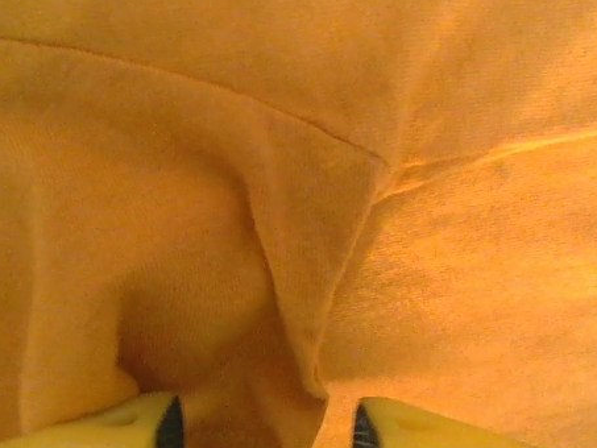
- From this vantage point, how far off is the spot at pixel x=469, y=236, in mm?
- 102 mm.
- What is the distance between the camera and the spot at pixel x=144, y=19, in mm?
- 81 mm.
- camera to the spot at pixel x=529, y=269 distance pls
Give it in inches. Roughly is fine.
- 4 in.
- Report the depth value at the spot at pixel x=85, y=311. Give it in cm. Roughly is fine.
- 8 cm.
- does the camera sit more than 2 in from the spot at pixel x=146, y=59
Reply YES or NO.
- YES.
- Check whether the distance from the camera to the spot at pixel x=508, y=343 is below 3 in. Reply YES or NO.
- NO.
